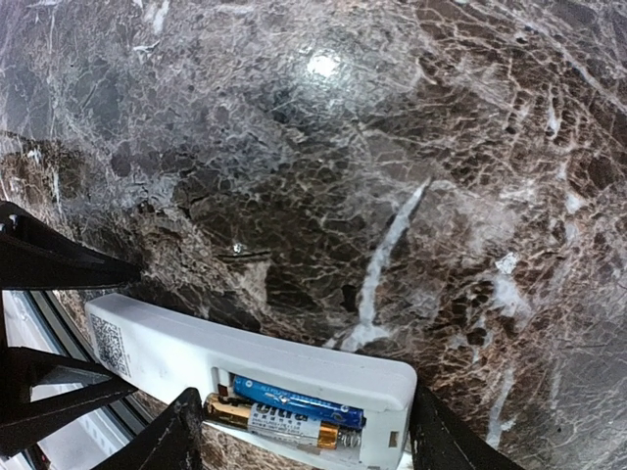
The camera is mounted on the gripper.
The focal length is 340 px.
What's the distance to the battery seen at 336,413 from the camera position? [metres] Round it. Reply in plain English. Roughly 0.08 meters from the viewpoint.
